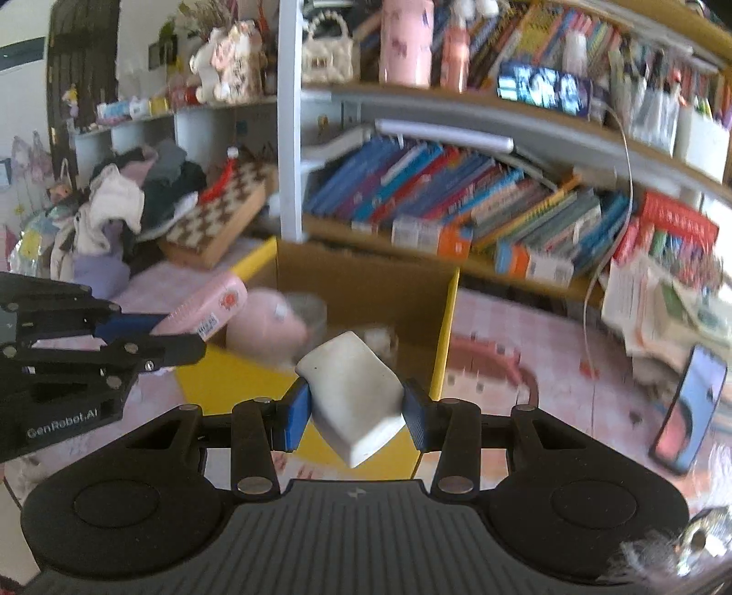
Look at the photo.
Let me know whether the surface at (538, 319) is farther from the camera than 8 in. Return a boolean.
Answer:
true
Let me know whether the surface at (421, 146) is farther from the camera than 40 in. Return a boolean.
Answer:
false
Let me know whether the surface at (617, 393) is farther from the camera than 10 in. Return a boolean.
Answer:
true
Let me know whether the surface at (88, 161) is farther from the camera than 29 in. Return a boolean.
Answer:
true
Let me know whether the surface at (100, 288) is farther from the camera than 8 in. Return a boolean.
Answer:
true
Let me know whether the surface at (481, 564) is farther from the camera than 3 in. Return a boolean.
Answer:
false
